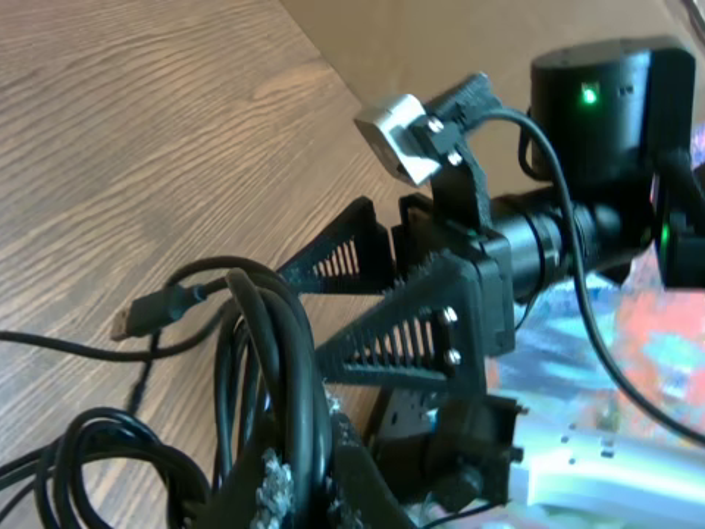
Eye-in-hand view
Q: Range to the point at 411,100, in centimetres?
A: Roughly 22.7 centimetres.
Q: How far away does the point at 414,410 sit from the point where this was shot, in centimetres?
A: 56.5 centimetres or so.
Q: Is the point at 395,415 located more distant from the camera compared to the point at 702,147?
A: nope
Q: Which lies at a shorter distance from the camera: the point at 602,326 or the point at 635,475?
A: the point at 635,475
Q: Looking at this photo, what's the depth of the point at 282,234, in centimetres?
A: Roughly 56.6 centimetres from the viewpoint.
